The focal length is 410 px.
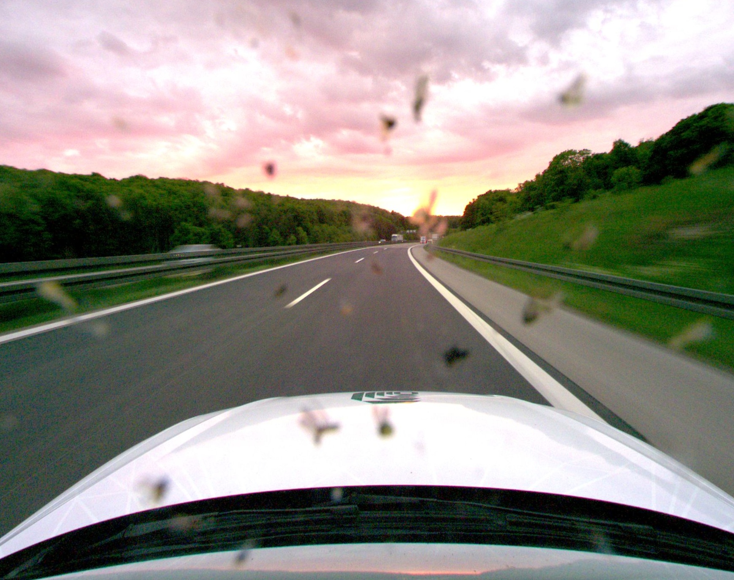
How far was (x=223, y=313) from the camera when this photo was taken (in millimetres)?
8909

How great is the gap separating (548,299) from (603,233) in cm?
845

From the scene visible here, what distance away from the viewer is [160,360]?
5521mm

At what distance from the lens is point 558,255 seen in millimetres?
17309

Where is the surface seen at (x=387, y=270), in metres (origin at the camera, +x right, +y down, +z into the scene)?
(1.03, -1.01, 20.22)

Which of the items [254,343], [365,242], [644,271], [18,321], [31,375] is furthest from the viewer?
[365,242]

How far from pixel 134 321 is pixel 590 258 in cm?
1398

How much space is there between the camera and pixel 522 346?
5.81 meters

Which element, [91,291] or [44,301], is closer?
[44,301]

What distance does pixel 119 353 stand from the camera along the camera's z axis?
585cm

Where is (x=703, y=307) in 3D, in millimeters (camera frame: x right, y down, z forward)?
(4464, 217, 5373)

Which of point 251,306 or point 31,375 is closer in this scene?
point 31,375

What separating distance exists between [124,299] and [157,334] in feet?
15.2

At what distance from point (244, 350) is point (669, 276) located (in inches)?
378

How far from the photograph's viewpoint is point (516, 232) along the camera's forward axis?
29383 millimetres

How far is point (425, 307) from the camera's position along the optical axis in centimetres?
907

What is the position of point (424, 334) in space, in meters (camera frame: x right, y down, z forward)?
(0.93, 0.68, 6.67)

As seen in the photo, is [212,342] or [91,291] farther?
[91,291]

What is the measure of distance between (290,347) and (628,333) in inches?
202

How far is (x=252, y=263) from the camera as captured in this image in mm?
24306

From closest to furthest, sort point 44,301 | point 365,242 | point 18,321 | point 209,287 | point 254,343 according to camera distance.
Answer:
point 254,343 < point 18,321 < point 44,301 < point 209,287 < point 365,242

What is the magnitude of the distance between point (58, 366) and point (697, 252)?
1296 centimetres

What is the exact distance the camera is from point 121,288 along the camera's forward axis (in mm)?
13268
